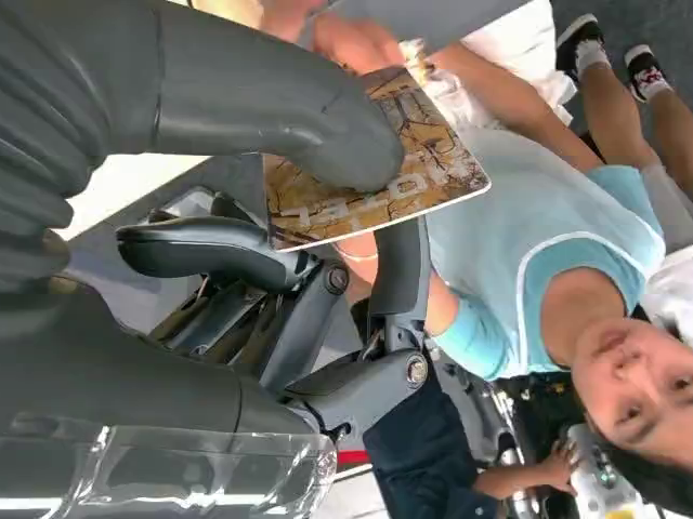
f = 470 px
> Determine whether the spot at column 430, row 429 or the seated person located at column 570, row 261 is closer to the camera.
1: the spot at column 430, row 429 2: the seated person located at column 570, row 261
2
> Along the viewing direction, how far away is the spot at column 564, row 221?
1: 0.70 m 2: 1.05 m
1
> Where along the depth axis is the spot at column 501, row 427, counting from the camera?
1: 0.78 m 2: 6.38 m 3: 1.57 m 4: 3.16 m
3
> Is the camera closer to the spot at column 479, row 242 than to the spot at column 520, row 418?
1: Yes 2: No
1
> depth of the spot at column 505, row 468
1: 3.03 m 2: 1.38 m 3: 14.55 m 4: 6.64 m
2
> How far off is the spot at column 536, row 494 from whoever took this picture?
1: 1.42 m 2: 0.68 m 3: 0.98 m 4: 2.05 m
1
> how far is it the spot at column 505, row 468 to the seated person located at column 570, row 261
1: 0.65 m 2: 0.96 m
2
